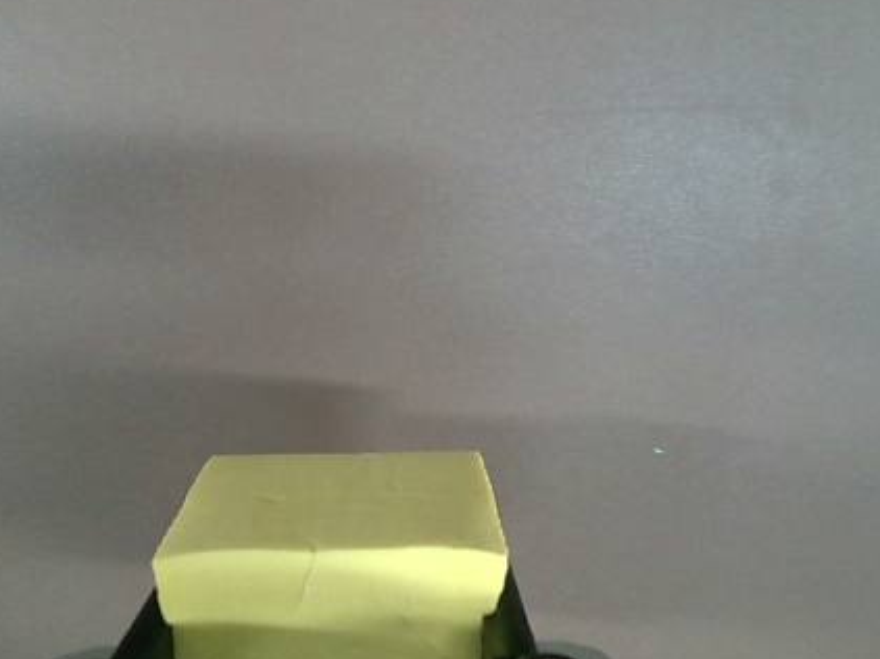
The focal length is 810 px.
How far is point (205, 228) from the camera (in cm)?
24.9
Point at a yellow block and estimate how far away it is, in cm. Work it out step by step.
Position in the image: (328, 582)
Edge pixels: (176, 627), (478, 627)
Span in pixels = 478 - 176 = 302 px
True span ≈ 5.0 cm
Depth = focal length · true span / span in pixels = 810 · 5.0 / 302 = 13.4 cm
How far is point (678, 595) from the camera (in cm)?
26.3
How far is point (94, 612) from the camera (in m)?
0.269
